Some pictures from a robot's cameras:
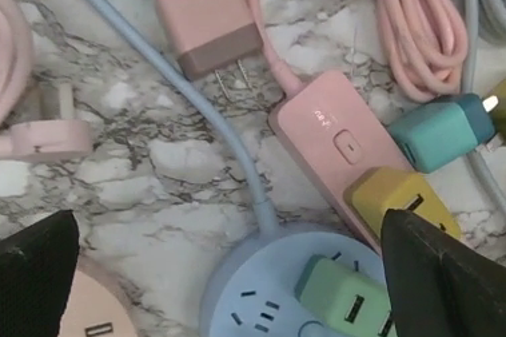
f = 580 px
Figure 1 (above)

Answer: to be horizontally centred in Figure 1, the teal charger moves left.
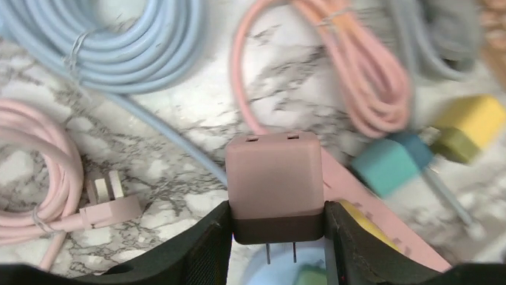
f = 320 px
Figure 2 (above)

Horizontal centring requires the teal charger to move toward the left.
